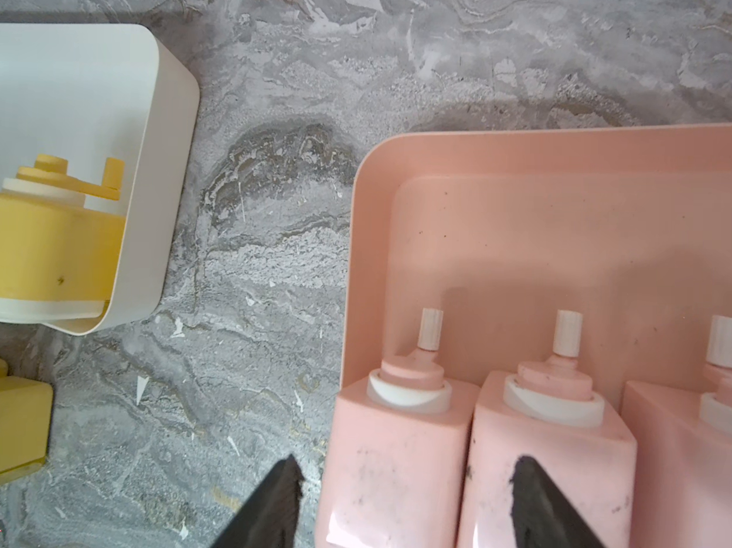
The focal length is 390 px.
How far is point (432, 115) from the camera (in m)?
0.23
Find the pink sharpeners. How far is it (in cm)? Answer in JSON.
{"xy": [392, 472], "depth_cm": 14.2}
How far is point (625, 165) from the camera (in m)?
0.20
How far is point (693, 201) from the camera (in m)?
0.19
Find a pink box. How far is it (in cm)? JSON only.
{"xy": [659, 204], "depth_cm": 19.5}
